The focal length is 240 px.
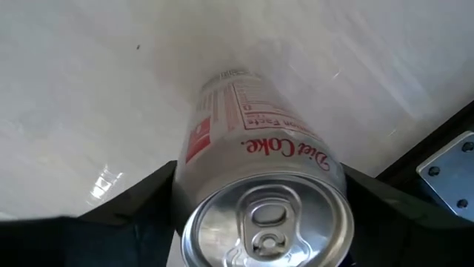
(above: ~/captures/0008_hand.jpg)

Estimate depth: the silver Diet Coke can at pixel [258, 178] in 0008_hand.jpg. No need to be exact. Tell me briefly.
0.07 metres.
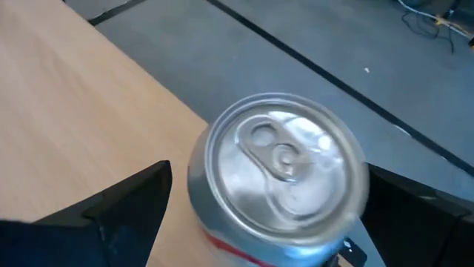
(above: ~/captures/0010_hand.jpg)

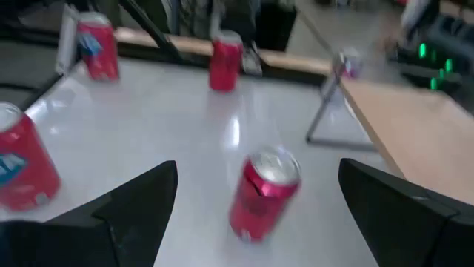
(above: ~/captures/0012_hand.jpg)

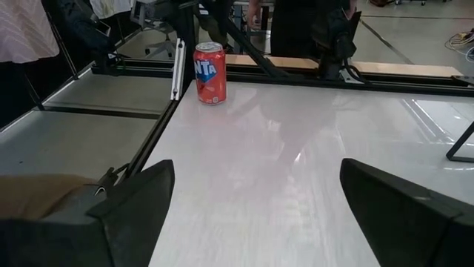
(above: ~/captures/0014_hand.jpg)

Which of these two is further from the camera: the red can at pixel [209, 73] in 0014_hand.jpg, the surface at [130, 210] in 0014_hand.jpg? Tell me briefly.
Farther: the red can at pixel [209, 73] in 0014_hand.jpg
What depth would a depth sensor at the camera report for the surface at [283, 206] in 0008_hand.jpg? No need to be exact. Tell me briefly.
It's about 0.08 metres away.
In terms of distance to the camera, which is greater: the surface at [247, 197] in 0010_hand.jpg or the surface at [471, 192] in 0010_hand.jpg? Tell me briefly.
The surface at [471, 192] in 0010_hand.jpg, by depth.
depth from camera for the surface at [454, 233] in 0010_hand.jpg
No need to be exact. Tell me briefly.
Its depth is about 0.06 metres.
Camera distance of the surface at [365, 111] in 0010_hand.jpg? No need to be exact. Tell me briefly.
Looks like 1.50 metres.
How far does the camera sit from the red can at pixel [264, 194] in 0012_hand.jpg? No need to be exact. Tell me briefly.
Roughly 0.24 metres.
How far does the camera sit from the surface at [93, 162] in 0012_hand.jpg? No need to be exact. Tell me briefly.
I'd say 0.36 metres.
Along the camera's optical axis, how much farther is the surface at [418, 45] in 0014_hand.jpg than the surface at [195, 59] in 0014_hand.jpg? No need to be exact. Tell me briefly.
Just about 2.61 metres.
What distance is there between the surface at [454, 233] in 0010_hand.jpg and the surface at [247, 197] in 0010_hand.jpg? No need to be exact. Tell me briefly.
0.05 metres or so.
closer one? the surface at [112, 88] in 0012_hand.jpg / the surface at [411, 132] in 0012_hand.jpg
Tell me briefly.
That would be the surface at [411, 132] in 0012_hand.jpg.
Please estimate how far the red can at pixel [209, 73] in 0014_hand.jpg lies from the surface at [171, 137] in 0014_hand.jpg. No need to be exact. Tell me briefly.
0.15 metres or so.
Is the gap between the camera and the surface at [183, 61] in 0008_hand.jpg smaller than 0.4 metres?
yep
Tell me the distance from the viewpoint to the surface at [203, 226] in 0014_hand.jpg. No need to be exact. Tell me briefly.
Close to 0.31 metres.
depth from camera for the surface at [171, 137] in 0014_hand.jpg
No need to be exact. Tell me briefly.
Somewhere near 0.45 metres.
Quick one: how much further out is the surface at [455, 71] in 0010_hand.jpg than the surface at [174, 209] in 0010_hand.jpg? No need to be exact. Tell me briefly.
It's 1.59 metres deeper.
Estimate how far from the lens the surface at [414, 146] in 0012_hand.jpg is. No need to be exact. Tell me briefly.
Estimated at 0.28 metres.
